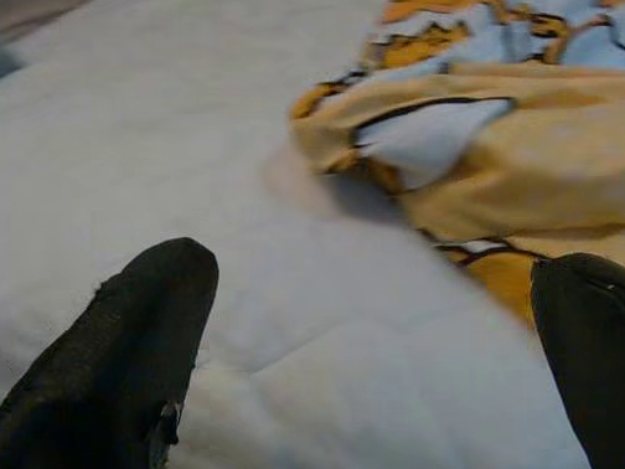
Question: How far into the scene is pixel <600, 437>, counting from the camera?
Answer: Roughly 7.8 cm.

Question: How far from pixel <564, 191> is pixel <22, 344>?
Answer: Roughly 43.0 cm.

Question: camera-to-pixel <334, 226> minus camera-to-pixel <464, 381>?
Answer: Roughly 10.8 cm.

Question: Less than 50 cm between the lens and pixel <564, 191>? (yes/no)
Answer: Yes.

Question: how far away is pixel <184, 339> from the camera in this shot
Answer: Roughly 8.8 cm.

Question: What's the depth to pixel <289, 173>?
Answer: Roughly 46.3 cm.

